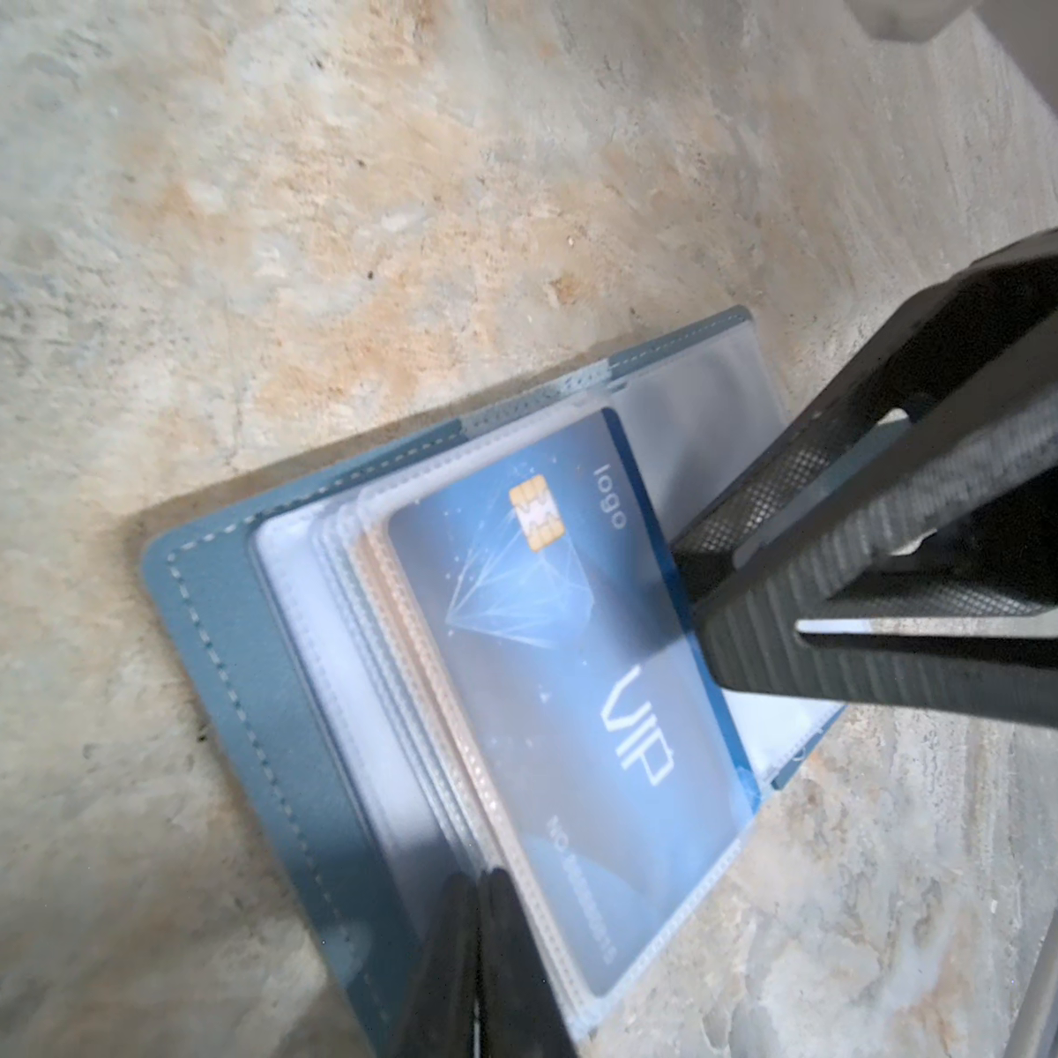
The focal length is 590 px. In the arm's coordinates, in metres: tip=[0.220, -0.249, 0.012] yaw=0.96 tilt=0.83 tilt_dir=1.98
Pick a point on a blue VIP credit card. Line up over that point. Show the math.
Blue VIP credit card: at (536, 563)
Spot straight below the gripper: (440, 888)
Error right in the image ≈ 0.009 m
Error up in the image ≈ 0.052 m
Image right, in the arm's axes = (cos(yaw), sin(yaw)) = (cos(0.96), sin(0.96)) = (0.574, 0.819)
Image up, in the arm's axes = (-sin(yaw), cos(yaw)) = (-0.819, 0.574)
Move = error right · image right + error up · image up = 0.009 · (0.574, 0.819) + 0.052 · (-0.819, 0.574) = (-0.037, 0.037) m
Goal = tip + move = (0.220, -0.249) + (-0.037, 0.037) = (0.183, -0.212) m
Length of the move = √((-0.037)² + 0.037²) = 0.052 m
Lined up before the move (within 0.02 m)? 0.052 ≥ 0.02, so no
